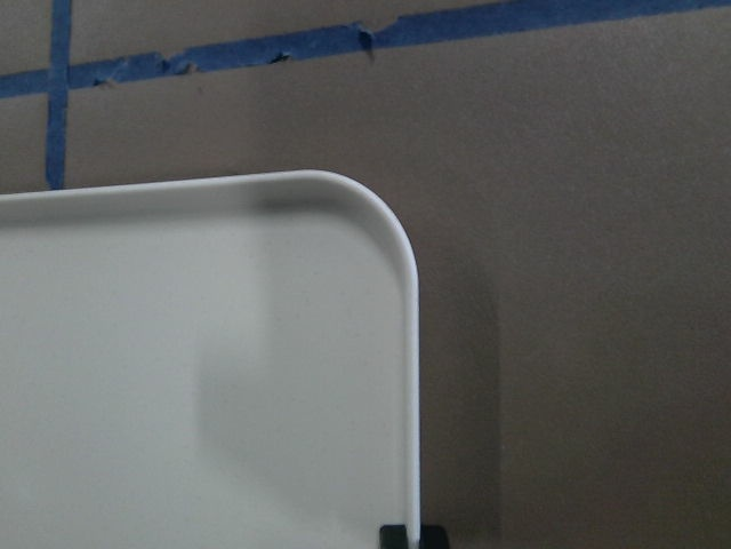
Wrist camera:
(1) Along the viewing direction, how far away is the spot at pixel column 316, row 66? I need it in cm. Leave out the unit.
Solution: 17.7
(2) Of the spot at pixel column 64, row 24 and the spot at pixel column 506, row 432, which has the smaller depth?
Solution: spot at pixel column 506, row 432
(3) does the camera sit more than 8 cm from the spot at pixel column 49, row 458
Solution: Yes.
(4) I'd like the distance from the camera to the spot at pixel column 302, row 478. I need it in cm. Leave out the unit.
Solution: 16.5
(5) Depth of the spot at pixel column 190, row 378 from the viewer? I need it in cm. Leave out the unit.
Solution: 17.9
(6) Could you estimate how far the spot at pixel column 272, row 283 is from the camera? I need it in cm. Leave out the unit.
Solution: 17.4
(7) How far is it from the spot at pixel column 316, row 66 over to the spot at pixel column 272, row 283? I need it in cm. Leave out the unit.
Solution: 7.4
